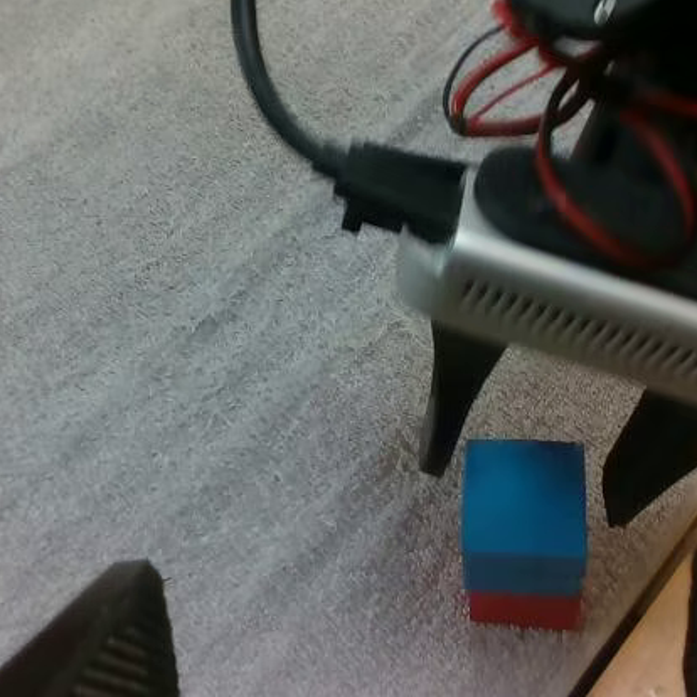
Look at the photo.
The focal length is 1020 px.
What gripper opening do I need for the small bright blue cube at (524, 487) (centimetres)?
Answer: 3.7
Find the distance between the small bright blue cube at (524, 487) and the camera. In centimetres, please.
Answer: 32.3
